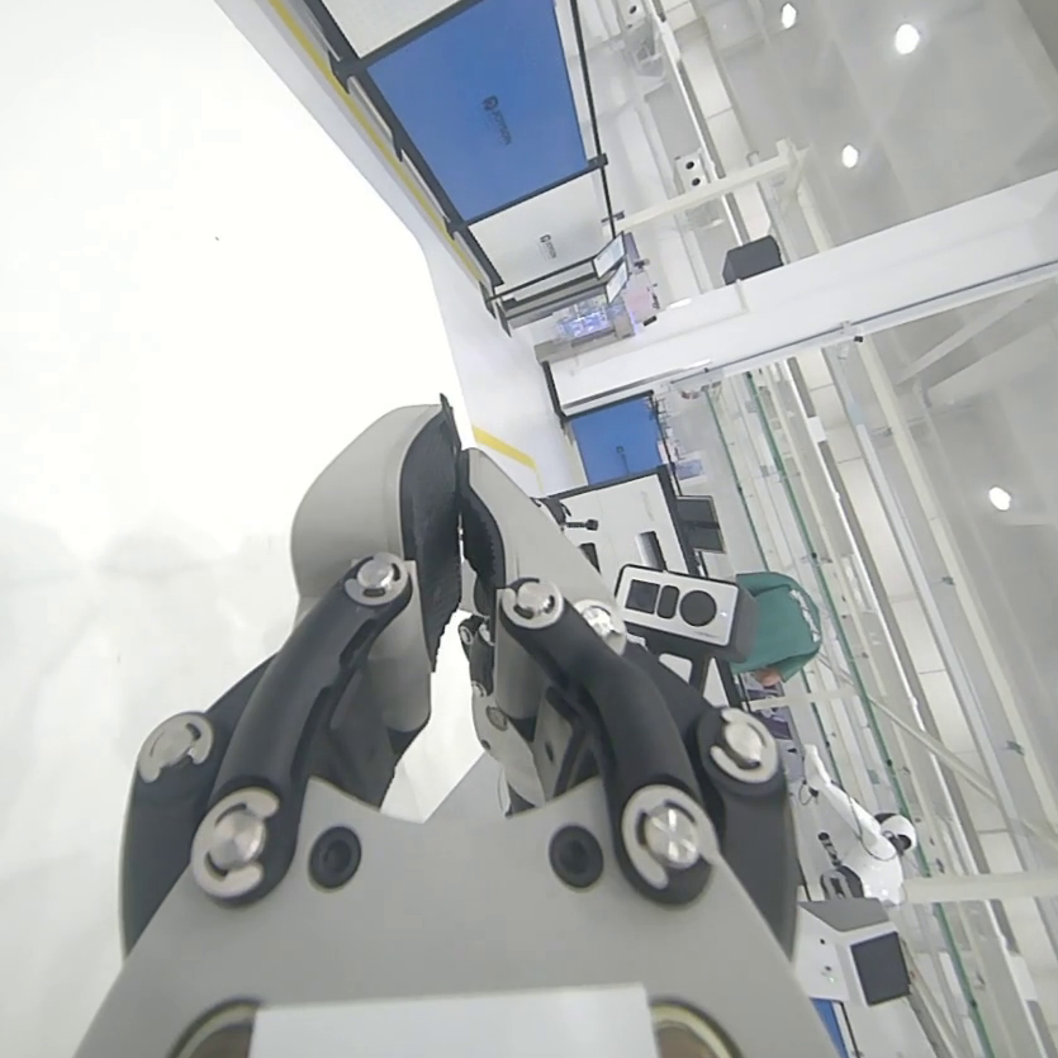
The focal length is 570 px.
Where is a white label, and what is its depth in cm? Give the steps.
Location: (546, 1033)
Opposite edges: (254, 1033), (651, 1033)
Apparent size = 651 - 254 = 397 px
True size ≈ 3.4 cm
Distance from the camera = focal length · true size / apparent size = 570 · 3.4 / 397 = 4.9 cm
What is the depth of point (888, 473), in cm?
409.7
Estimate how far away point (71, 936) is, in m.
0.162
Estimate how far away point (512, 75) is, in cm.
246.3
